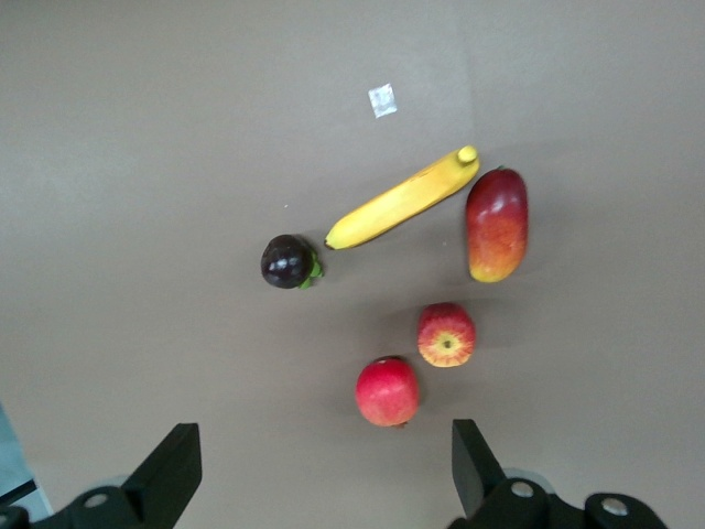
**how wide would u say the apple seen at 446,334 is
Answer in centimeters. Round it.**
6

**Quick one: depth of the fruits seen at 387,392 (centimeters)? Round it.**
49

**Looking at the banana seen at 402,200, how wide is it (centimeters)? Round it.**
4

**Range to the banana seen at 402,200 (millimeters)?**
452

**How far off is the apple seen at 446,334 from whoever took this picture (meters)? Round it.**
0.46

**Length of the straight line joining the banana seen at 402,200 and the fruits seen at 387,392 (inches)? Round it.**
9

